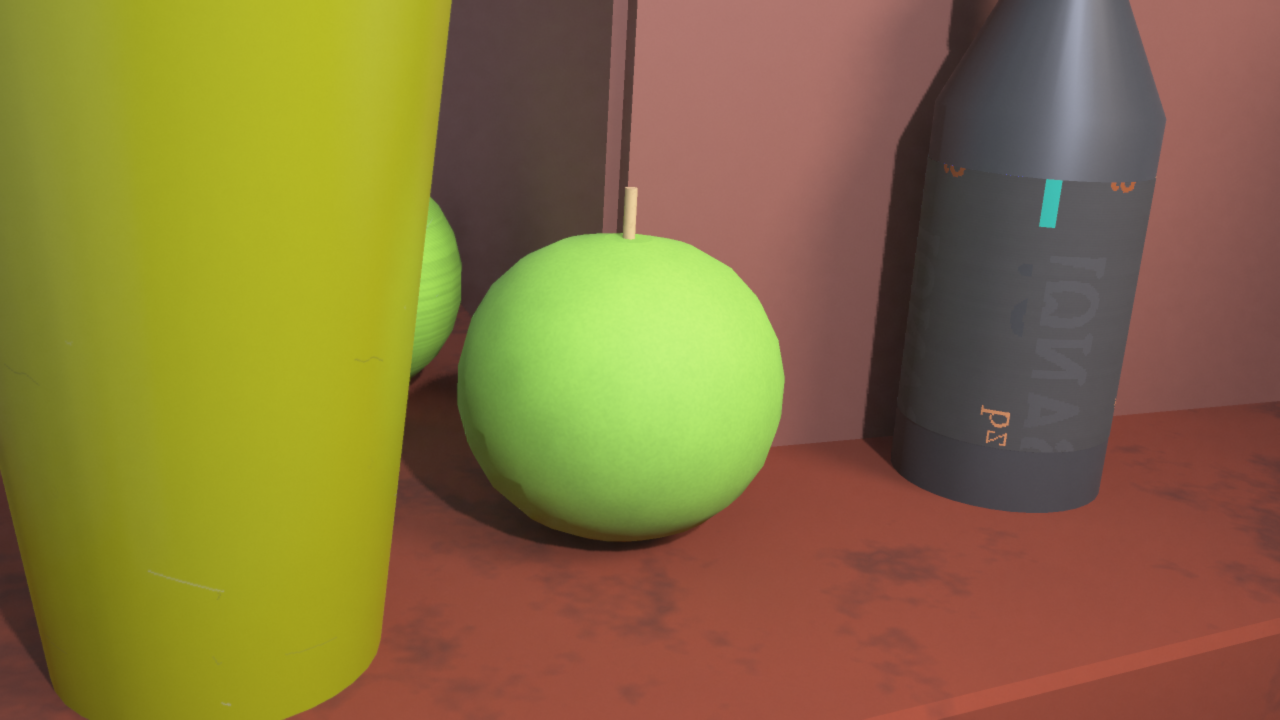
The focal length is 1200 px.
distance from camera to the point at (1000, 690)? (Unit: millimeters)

205 millimeters.

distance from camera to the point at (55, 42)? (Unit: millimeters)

140 millimeters.

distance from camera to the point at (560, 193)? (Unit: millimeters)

310 millimeters.

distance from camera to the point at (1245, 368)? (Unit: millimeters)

362 millimeters.

